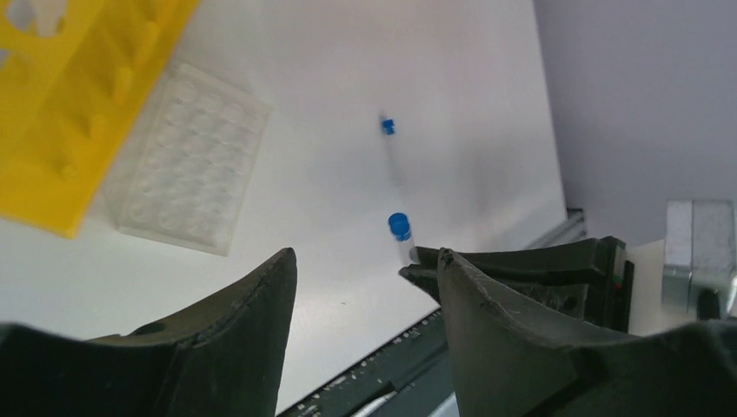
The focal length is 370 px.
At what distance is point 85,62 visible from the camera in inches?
10.10

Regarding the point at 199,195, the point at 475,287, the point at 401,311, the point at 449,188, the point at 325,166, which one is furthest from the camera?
the point at 449,188

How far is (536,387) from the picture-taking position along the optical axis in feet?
0.199

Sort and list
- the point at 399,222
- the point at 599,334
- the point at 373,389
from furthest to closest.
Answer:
the point at 373,389 → the point at 399,222 → the point at 599,334

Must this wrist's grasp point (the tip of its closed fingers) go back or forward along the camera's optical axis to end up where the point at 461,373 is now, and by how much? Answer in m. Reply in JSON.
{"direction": "back", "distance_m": 0.040}

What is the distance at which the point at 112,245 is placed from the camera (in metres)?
0.277

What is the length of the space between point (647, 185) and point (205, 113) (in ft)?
2.332

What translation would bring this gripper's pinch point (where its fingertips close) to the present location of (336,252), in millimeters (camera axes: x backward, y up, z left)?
(-249, -27, 34)

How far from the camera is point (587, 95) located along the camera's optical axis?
675 mm

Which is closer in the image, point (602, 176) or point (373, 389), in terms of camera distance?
point (373, 389)

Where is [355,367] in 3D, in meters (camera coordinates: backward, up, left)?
(-0.412, -0.174, 0.017)

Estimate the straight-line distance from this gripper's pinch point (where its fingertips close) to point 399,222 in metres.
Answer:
0.086

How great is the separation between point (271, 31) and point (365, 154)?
0.155m

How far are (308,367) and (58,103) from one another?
0.302m

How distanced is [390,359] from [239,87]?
0.337 m

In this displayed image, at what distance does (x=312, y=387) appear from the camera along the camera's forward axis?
0.379 metres

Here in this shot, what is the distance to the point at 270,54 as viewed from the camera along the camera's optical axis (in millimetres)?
354

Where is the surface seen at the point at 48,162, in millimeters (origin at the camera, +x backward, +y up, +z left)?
(-244, 32, 213)

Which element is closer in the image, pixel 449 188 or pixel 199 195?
pixel 199 195

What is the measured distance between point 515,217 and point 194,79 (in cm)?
50.3

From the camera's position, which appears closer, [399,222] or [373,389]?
[399,222]

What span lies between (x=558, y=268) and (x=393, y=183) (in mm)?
256

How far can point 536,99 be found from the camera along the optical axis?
655 millimetres

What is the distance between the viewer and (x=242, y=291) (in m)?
0.097

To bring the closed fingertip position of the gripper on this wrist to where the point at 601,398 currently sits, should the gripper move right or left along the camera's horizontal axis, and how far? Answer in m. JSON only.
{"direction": "right", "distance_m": 0.032}

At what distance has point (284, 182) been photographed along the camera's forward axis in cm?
36.2

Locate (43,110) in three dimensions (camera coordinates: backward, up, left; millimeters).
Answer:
(-243, 65, 215)
